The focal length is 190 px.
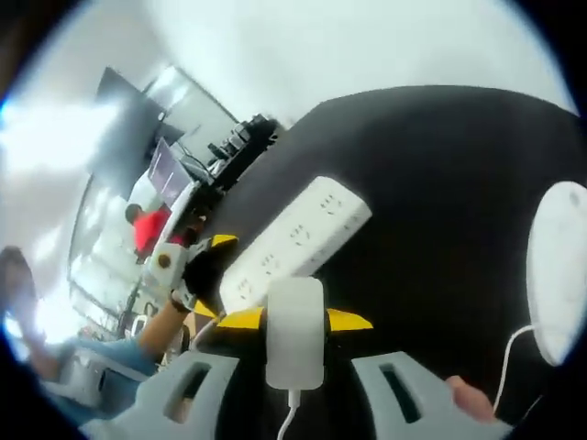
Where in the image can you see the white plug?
(294, 332)

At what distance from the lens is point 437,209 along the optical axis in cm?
13.9

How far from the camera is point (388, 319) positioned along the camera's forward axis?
118 millimetres

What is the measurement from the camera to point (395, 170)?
20.0cm

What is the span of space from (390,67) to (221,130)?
8.127ft

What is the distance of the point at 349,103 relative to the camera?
0.447 meters

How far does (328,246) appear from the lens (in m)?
0.181

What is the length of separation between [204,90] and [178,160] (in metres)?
2.166

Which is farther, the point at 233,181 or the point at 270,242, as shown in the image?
the point at 233,181

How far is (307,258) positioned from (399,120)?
10.38 inches

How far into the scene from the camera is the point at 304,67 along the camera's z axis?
536 mm

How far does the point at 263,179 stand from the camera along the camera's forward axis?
0.487m

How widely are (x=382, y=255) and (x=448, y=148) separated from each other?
15.1 centimetres

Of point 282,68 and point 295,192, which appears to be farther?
point 282,68

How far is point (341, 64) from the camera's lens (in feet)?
1.371

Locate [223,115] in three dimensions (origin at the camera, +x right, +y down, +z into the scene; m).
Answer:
(-0.966, -1.416, 2.190)

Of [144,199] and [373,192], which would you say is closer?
[373,192]

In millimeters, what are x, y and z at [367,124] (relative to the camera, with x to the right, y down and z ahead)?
(134, -182, 312)
